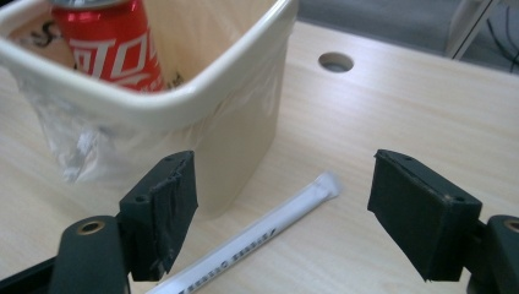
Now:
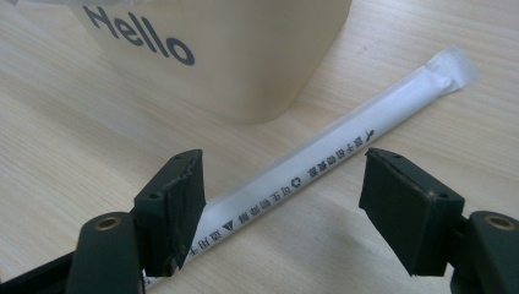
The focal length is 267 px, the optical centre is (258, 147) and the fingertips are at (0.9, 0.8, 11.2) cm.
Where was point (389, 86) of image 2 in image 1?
[292, 195]
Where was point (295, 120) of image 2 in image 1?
[231, 218]
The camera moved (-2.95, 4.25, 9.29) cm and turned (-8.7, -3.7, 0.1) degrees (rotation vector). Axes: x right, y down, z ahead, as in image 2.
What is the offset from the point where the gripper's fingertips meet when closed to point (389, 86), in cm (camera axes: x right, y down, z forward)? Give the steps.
In image 1: (292, 195)
Lens distortion: small
With the camera's turn undone = (292, 195) rotated by (8.7, 3.7, -0.1) degrees = (309, 154)
Parallax in x = 309 - 389 = -80 px
Pixels from centre = 309 - 258 = 51 px
Depth = (focal length * move right - pixels from centre * move ahead) / parallax = (267 * (-2.95) - 51 * 9.29) / (-80) = (-787.65 - 473.79) / (-80) = -1261.44 / (-80) = 15.8 cm
Right of the camera ~ 7.9 cm
Down from the camera ~ -3.7 cm
From the fingertips = (right, down, depth) - fingertips = (7.9, -3.7, 15.8) - (0.9, 0.8, 11.2) = (7.0, -4.5, 4.6) cm
Would the fingertips close on that exact spot? no
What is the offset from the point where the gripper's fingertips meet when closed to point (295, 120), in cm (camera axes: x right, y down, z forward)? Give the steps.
In image 1: (231, 218)
Lens distortion: small
With the camera's turn undone = (231, 218) rotated by (8.7, 3.7, -0.1) degrees = (249, 176)
Parallax in y = 176 - 120 = 56 px
Pixels from centre = 176 - 147 = 29 px
Depth = (focal length * move down - pixels from centre * move ahead) / parallax = (267 * 4.25 - 29 * 9.29) / 56 = (1134.75 - 269.41) / 56 = 865.34 / 56 = 15.5 cm
Right of the camera = (x - centre x) * depth / focal length = (295 - 258) * 15.5 / 267 = 2.1 cm
Down from the camera = (y - centre y) * depth / focal length = (120 - 147) * 15.5 / 267 = -1.6 cm
From the fingertips = (right, down, depth) - fingertips = (2.1, -1.6, 15.5) - (0.9, 0.8, 11.2) = (1.2, -2.4, 4.3) cm
Would the fingertips close on that exact spot? no
